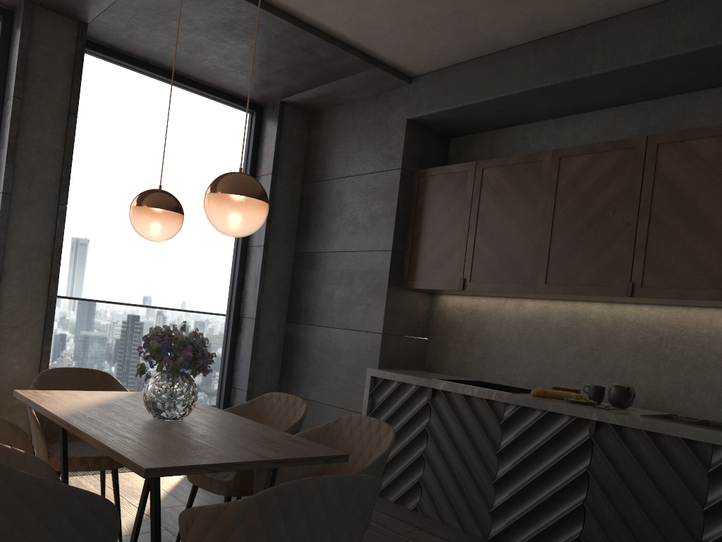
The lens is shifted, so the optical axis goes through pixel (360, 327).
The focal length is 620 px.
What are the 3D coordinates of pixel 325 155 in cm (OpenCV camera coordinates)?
(-29, -143, 515)

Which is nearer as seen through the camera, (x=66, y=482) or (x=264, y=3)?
(x=66, y=482)

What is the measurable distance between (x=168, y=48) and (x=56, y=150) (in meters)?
1.06

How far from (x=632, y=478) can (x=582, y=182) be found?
5.43 feet

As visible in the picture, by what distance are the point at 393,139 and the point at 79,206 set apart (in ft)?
7.54

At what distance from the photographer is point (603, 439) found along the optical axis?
123 inches

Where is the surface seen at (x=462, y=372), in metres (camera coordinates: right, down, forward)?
(0.74, 0.33, 4.52)

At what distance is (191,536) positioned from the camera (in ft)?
5.70

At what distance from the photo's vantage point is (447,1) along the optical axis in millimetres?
3400

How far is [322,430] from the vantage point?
2.89 meters

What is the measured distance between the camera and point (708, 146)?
308 cm

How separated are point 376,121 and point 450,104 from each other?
2.37ft

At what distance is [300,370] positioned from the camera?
5152mm

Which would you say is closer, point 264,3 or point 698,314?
point 698,314

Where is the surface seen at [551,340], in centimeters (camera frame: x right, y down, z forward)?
(123, 8, 401)

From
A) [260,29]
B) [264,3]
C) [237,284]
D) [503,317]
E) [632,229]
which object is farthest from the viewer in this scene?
[237,284]

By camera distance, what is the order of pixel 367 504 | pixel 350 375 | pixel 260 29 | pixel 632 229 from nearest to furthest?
pixel 367 504, pixel 632 229, pixel 260 29, pixel 350 375

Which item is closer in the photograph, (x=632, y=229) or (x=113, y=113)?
(x=632, y=229)

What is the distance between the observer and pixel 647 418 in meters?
3.03

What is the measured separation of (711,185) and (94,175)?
3919 millimetres

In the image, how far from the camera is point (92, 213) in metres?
4.48

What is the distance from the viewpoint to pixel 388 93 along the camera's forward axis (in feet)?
15.2

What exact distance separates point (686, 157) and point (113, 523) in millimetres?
3078
